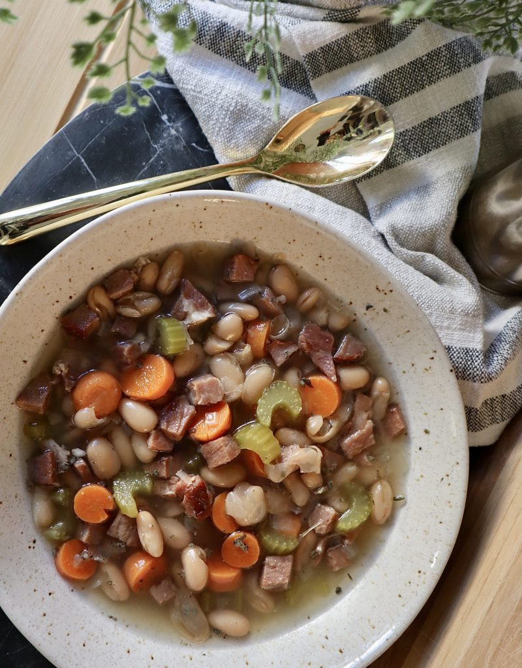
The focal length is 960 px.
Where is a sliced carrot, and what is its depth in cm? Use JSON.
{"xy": [148, 379], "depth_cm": 38.3}
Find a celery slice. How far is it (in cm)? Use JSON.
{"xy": [354, 508], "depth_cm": 39.3}
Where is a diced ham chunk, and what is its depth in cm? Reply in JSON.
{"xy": [318, 348], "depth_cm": 39.4}
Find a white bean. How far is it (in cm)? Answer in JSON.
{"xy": [194, 567], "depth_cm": 37.8}
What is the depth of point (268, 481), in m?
0.392
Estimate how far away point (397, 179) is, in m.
0.410
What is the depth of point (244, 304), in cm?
39.1
